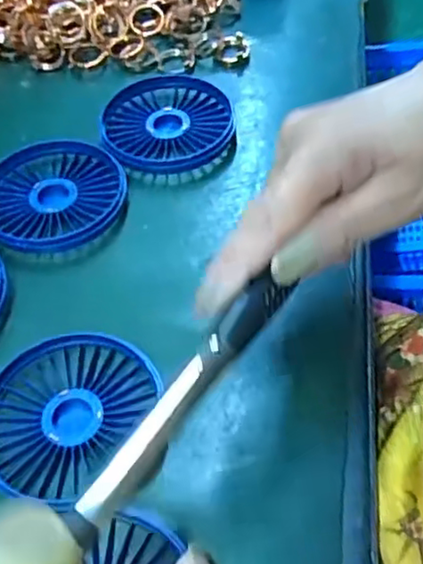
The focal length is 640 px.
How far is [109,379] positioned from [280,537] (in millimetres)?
109

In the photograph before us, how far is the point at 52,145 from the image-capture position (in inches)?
15.95

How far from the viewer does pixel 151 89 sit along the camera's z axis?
1.447 ft

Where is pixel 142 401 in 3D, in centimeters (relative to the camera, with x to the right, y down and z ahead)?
(-3.3, 5.8, 30.9)

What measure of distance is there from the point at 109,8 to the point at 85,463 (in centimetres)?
33.3

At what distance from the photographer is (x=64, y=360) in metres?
0.325

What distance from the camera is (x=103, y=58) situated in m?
0.465

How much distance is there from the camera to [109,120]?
421mm

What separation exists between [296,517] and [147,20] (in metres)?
0.368

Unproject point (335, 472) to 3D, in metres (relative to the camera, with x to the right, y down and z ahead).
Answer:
(0.057, 0.088, 0.293)

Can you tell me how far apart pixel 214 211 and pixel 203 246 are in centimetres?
2.6

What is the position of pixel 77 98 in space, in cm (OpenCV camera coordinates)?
(-9.6, -13.1, 45.7)

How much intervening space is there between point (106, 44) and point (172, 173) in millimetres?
140

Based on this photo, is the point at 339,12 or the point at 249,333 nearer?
the point at 249,333

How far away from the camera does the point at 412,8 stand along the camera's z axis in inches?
65.11

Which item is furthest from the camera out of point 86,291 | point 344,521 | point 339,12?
point 339,12

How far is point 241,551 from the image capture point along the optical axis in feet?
0.915

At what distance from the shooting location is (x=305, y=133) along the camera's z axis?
0.255m

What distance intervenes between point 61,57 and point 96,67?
2.5cm

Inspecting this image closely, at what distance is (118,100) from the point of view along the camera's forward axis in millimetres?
434

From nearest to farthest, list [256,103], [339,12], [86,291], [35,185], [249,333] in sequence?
[249,333] → [86,291] → [35,185] → [256,103] → [339,12]

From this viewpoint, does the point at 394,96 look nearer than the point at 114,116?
Yes

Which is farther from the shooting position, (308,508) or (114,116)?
(114,116)
